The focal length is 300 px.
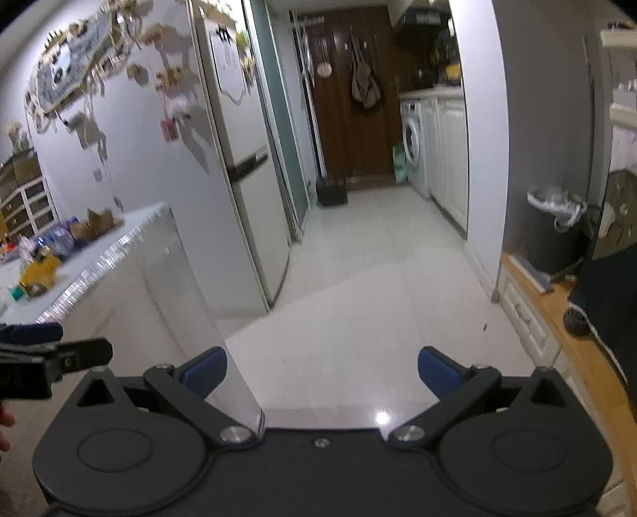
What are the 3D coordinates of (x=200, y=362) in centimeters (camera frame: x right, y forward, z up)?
(-5.1, 10.9, -3.5)

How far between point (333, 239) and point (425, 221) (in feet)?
2.227

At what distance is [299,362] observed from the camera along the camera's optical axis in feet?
3.677

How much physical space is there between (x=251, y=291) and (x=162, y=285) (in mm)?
834

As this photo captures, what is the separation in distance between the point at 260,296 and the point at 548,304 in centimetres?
118.4

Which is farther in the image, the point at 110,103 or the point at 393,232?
the point at 393,232

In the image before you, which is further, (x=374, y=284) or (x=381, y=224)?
(x=381, y=224)

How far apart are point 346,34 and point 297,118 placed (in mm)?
1101

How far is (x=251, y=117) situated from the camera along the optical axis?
125.3cm

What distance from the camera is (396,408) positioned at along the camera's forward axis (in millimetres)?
874

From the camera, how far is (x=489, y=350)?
3.221ft

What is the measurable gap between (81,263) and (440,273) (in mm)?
1478

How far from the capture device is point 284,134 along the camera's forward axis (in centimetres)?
184.9

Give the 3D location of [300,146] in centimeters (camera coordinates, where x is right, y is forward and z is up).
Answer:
(-23.6, 251.6, 117.4)

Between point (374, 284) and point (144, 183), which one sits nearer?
point (144, 183)

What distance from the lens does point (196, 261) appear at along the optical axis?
1.263 meters

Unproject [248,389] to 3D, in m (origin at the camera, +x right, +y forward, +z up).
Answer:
(-0.242, 0.847, -0.349)

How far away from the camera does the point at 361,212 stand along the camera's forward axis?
231.6 centimetres

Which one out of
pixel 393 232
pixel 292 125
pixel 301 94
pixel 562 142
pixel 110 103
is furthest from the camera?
pixel 301 94

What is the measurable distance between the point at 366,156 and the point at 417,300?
2125mm

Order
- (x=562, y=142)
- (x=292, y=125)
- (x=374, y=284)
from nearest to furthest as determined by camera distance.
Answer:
(x=562, y=142) < (x=374, y=284) < (x=292, y=125)

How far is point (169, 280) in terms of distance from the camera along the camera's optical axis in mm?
532

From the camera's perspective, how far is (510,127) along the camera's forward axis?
2.628 ft
